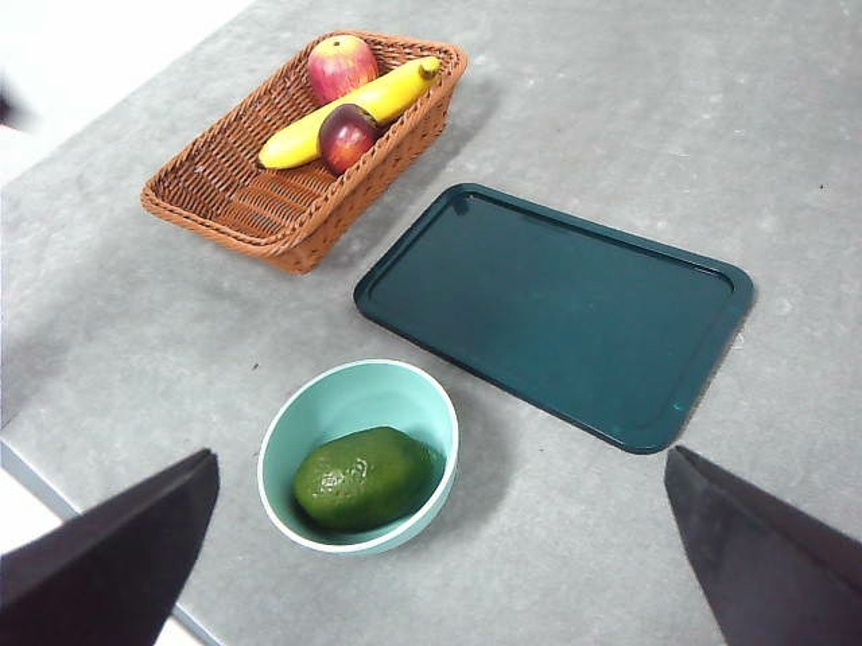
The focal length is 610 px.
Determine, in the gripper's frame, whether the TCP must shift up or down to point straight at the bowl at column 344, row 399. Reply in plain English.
In the gripper's frame, pointing straight at the bowl at column 344, row 399 requires the gripper to move down.

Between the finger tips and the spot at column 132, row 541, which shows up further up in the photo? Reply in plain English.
The finger tips are further up in the photo.

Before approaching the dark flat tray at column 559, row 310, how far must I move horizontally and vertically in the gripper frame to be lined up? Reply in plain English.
The in-plane displacement from the gripper axis to the dark flat tray at column 559, row 310 amounts to 8.6cm right and 8.2cm down.

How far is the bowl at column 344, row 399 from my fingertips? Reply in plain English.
Measured at the fingertips, my distance to the bowl at column 344, row 399 is 28.5cm.

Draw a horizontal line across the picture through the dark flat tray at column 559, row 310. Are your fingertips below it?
Yes.

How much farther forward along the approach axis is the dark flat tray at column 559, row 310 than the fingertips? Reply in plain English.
The forward offset of the dark flat tray at column 559, row 310 from the gripper's fingertips along the gripper's axis is 31.4cm.

